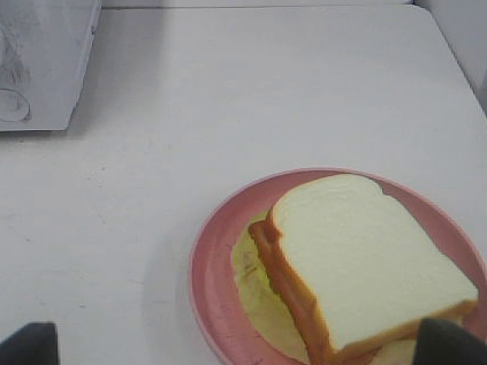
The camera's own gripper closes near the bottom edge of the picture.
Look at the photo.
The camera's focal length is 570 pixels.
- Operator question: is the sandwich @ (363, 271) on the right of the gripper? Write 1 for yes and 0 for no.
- 1
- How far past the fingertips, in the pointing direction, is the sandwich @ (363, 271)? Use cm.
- 23.4cm
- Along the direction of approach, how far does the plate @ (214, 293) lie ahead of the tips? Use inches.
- 10.4in
